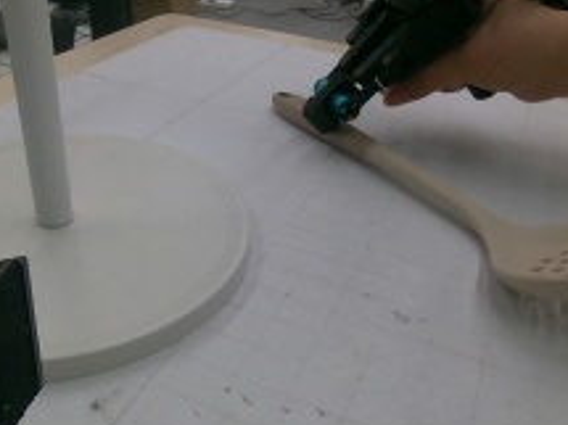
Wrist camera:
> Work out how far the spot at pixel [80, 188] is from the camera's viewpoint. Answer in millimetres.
334
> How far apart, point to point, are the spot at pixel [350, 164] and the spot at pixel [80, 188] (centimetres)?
18.6
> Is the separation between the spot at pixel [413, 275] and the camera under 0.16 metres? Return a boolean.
false
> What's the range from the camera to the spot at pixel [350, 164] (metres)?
0.415
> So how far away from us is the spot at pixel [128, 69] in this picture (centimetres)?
54.2
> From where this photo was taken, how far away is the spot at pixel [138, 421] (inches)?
8.4
